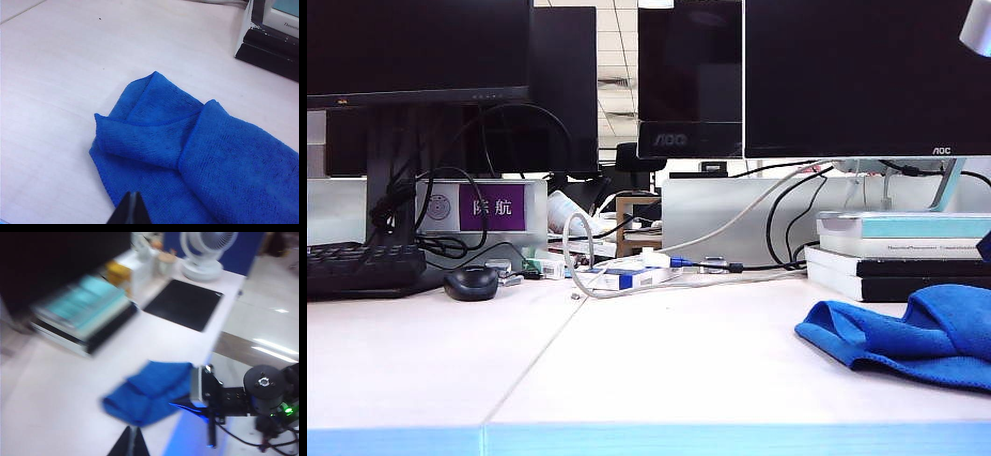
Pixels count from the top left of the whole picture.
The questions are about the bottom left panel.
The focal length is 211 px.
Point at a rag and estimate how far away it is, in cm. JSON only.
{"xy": [149, 391], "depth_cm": 55.9}
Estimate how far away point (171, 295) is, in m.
0.948
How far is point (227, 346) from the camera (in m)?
1.928
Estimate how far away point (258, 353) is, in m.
1.883
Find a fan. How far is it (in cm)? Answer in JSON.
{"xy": [203, 255], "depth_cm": 100.3}
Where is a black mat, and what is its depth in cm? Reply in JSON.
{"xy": [184, 302], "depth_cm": 91.6}
